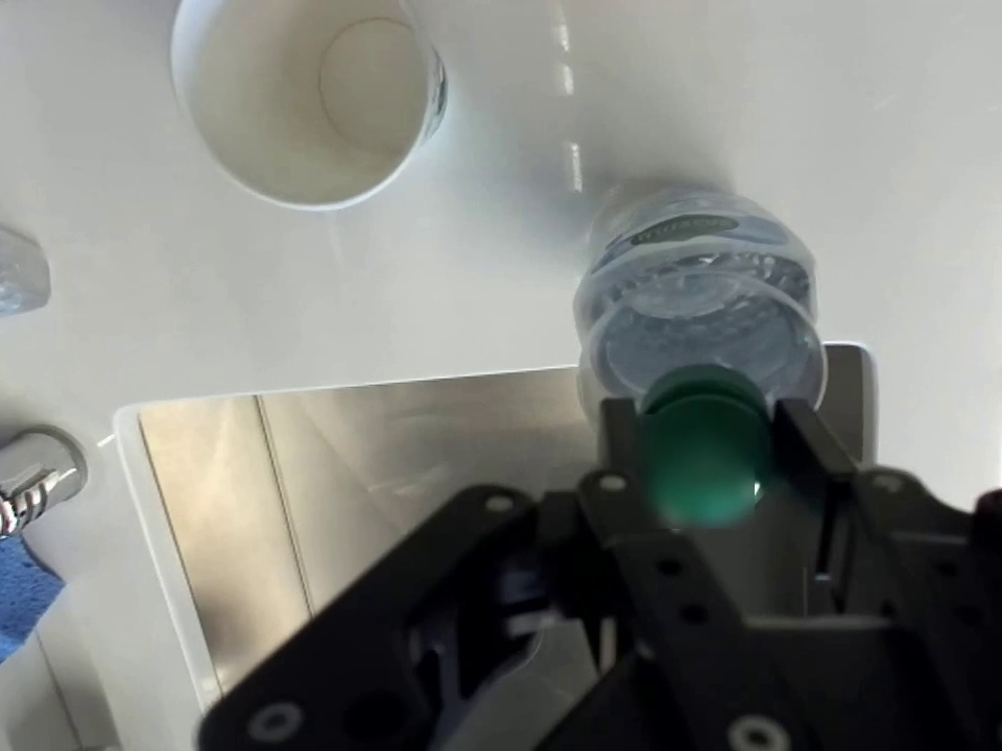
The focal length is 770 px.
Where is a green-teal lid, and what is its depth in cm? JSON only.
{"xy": [708, 447], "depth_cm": 16.1}
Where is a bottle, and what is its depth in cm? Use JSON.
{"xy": [701, 313], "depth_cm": 19.9}
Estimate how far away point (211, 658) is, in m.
0.503
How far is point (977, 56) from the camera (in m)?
0.350
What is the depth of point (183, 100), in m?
0.260
